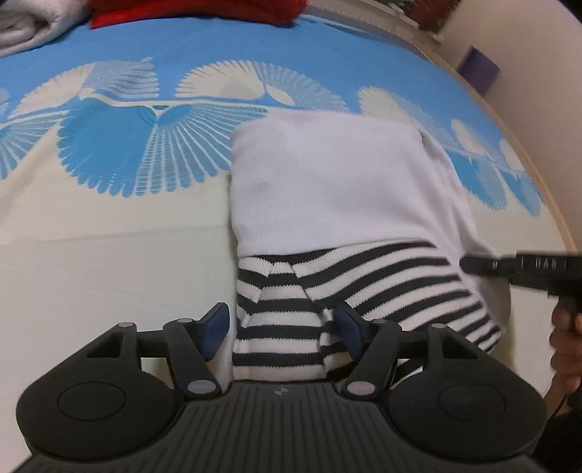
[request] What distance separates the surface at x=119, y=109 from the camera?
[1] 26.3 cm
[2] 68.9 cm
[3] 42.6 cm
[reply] 1
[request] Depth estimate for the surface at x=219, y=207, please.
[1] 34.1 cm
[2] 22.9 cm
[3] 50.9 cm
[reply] 2
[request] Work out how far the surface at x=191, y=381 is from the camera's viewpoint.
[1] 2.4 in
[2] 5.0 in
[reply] 1
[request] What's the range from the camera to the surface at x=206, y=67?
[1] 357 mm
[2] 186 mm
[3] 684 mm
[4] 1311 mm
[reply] 1
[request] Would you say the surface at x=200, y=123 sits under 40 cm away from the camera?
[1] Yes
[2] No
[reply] 1
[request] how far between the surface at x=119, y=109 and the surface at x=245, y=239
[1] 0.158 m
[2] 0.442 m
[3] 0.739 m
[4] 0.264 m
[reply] 4
